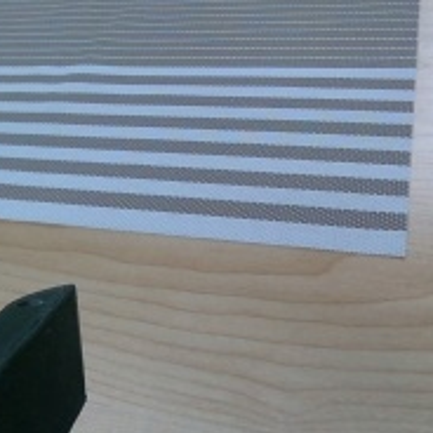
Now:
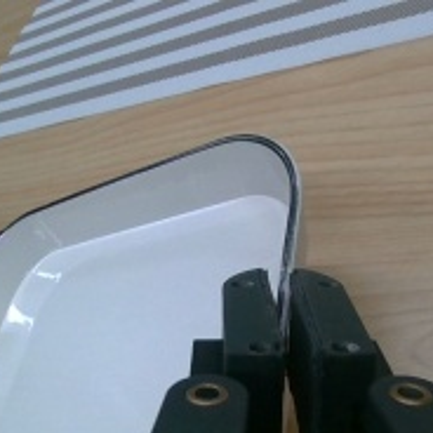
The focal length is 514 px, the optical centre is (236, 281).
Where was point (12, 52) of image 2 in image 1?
out of view
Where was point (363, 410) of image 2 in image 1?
on the gripper
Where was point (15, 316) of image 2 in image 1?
out of view
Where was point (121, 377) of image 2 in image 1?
out of view
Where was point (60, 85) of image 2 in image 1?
out of view
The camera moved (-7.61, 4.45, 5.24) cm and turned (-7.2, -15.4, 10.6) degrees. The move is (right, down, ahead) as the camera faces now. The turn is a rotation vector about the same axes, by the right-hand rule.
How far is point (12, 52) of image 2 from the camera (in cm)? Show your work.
In image 1: out of view, so can't triangulate
Estimated depth ≈ 38.8 cm
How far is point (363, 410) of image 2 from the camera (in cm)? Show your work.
In image 1: it moves with the camera, so can't triangulate
Estimated depth ≈ 7.3 cm
